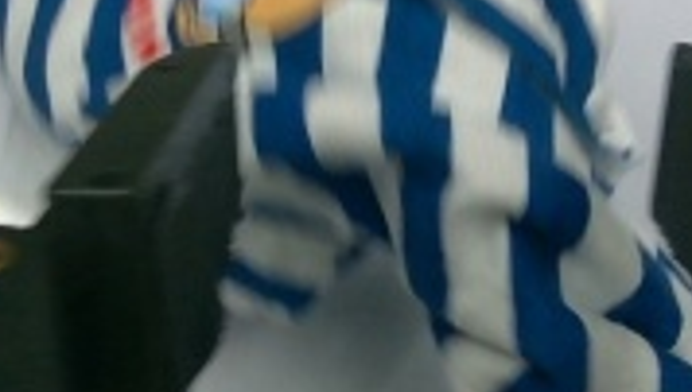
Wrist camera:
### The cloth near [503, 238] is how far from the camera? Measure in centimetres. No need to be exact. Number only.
10

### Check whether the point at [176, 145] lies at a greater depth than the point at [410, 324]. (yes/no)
no

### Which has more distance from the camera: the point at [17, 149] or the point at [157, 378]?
point at [17, 149]

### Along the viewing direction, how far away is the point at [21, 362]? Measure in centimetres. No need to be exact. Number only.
6

